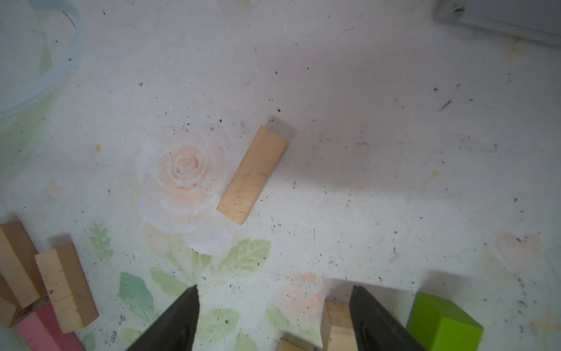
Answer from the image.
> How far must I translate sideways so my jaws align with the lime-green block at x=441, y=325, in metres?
right: 0.120
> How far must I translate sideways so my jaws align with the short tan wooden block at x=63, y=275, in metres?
left: 0.196
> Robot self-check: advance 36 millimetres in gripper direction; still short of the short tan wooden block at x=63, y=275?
Yes.
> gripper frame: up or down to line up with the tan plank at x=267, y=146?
up
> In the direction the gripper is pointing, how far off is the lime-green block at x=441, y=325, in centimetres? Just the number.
2.0
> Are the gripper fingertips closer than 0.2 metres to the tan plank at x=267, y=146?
Yes.
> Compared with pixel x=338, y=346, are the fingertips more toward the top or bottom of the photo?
Top.
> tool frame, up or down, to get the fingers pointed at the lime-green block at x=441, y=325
down
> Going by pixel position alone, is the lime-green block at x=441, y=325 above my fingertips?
No.
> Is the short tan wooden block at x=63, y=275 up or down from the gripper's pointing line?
down
